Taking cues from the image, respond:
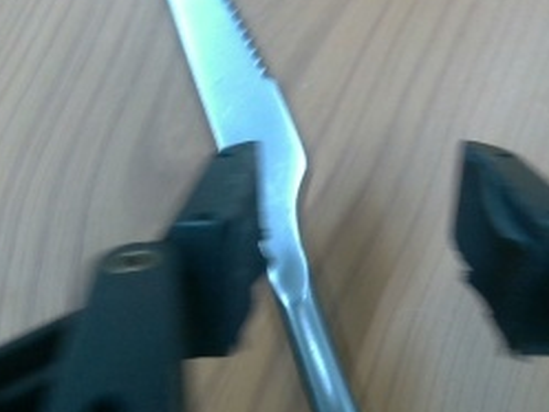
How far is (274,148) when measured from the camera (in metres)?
0.14

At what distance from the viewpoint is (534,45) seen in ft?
0.44

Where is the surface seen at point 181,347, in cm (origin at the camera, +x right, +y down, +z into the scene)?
(-1.2, 1.8, 6.3)

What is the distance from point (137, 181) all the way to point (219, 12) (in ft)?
0.17

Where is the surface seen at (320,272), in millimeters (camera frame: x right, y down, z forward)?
(13, 19, 135)

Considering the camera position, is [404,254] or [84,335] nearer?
[84,335]

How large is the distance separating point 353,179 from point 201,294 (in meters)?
0.07

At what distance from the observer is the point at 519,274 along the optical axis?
0.08 metres

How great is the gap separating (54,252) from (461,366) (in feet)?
0.39

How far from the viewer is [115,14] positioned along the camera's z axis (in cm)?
14.0

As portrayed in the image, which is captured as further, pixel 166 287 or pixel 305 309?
pixel 305 309

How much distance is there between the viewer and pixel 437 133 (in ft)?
0.44

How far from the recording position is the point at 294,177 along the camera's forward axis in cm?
13.5

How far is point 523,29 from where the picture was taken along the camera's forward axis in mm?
135

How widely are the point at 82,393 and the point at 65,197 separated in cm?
9.3

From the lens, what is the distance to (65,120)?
139mm

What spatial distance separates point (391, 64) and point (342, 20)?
0.063 feet

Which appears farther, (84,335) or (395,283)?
(395,283)

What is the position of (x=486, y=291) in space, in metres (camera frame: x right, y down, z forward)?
(0.041, 0.017, 0.088)

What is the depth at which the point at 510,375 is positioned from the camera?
13.1 cm
